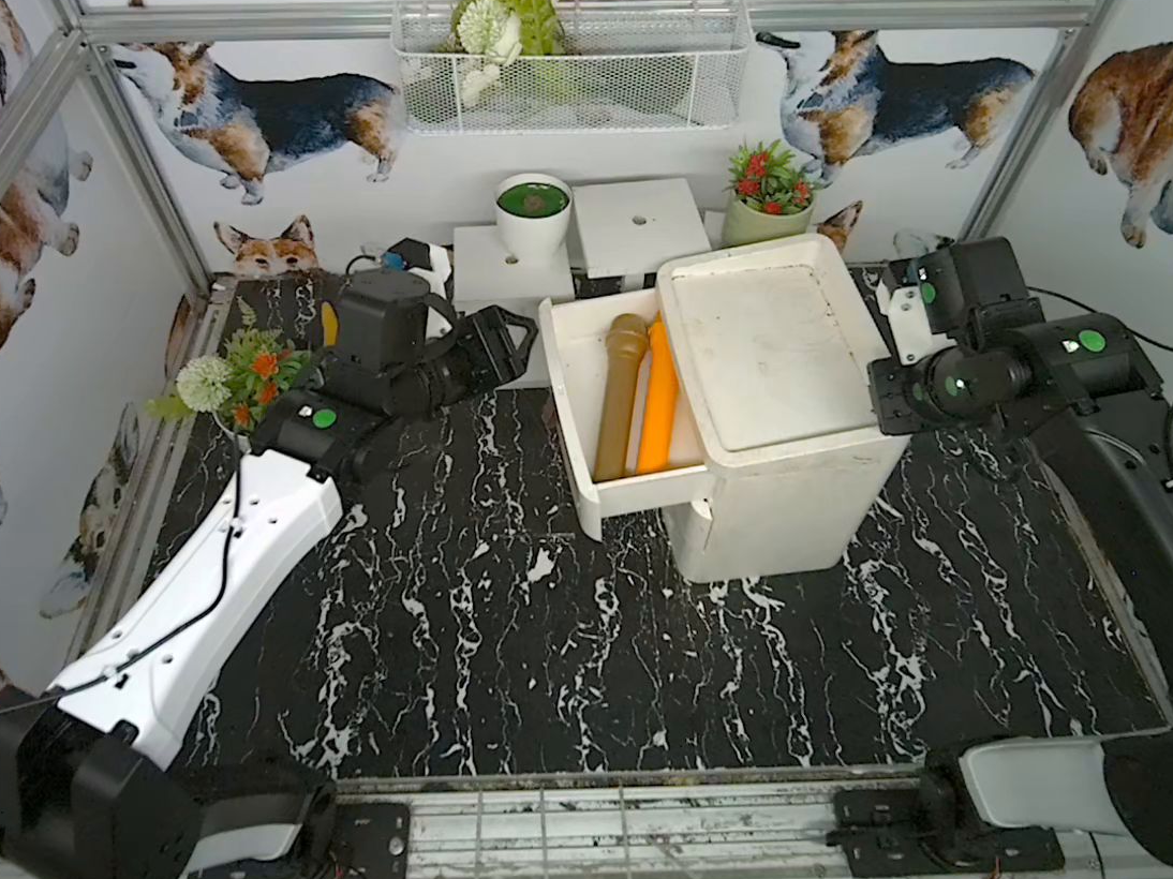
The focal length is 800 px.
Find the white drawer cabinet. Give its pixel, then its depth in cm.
(770, 355), 83.2 cm
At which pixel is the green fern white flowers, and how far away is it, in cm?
(517, 11), 82.6 cm
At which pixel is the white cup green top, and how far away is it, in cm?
(533, 210), 98.8 cm
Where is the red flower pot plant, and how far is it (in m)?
(769, 193), 0.951 m
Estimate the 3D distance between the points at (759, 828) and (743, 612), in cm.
20.9
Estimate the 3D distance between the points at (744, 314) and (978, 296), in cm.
31.9
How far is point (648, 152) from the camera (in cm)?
111.5
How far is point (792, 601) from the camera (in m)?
0.909
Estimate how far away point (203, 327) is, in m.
1.217
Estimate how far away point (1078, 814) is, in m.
0.539
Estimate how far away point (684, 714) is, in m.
0.834
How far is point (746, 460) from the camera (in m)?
0.737
